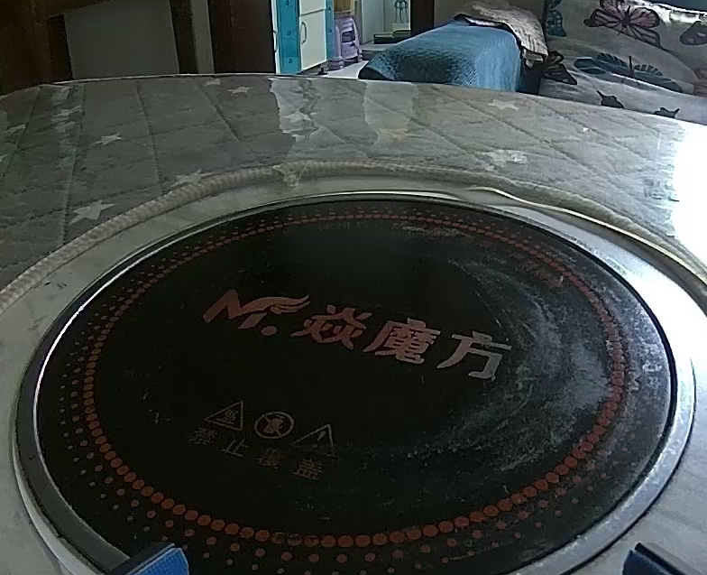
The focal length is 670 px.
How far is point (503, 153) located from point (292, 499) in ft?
0.906

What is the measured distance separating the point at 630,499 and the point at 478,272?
129 millimetres

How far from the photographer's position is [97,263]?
30.4 cm

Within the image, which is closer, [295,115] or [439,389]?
[439,389]

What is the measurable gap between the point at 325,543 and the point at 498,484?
0.051 metres

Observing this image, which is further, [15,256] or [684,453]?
[15,256]

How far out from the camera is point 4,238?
1.095ft

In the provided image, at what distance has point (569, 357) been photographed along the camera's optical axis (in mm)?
224

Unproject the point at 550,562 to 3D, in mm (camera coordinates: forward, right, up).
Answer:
(151, 49, -67)

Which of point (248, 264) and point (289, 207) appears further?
point (289, 207)

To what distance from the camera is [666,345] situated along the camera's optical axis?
227 millimetres

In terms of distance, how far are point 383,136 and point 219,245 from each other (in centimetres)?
15.8

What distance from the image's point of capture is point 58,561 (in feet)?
0.518

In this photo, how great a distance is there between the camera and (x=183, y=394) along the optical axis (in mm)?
216

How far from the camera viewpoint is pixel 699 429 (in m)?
0.189

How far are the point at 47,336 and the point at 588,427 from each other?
0.207m

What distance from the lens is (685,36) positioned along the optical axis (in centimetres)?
146.0

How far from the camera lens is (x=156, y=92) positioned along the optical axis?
585 mm

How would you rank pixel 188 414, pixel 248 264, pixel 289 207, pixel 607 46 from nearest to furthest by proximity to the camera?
pixel 188 414
pixel 248 264
pixel 289 207
pixel 607 46

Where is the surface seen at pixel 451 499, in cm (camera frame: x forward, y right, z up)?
(17.2, 2.6, -5.7)

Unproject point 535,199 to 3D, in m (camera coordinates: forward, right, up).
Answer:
(0.336, 0.092, 0.047)

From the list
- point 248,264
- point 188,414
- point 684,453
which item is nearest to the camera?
point 684,453

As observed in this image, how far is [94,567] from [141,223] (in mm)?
213
